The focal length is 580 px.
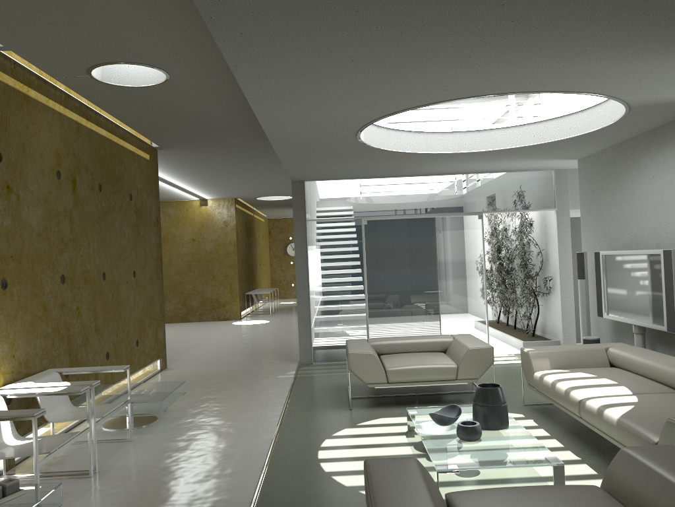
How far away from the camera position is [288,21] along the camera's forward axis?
2878 mm

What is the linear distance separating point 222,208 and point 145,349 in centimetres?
829

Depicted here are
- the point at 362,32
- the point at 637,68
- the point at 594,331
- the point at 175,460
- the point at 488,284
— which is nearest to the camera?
the point at 362,32

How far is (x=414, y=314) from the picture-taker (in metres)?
8.60

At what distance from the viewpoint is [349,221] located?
340 inches

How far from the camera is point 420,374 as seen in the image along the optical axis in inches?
231

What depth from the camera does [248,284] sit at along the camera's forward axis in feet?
57.9

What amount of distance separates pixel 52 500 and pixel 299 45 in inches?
114

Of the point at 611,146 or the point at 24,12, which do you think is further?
the point at 611,146

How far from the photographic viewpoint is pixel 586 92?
4445 millimetres

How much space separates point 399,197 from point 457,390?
3.22m

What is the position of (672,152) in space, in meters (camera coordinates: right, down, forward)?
(3.25, -0.98, 5.67)

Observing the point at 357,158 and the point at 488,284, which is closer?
the point at 357,158

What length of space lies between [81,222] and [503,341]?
22.4ft

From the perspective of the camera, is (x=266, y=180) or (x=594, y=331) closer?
(x=594, y=331)

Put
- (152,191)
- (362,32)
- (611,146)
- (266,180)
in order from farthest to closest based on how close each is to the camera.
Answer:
1. (266,180)
2. (152,191)
3. (611,146)
4. (362,32)

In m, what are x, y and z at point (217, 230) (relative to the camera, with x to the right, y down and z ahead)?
(-3.24, -0.63, 15.77)

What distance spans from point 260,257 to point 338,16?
18.2 m

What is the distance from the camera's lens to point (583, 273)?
285 inches

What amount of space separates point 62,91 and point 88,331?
243cm

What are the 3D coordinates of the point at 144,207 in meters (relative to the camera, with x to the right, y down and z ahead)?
(-2.69, -0.64, 8.11)

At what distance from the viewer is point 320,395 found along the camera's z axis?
6564mm

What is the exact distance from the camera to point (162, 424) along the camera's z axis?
18.6 feet
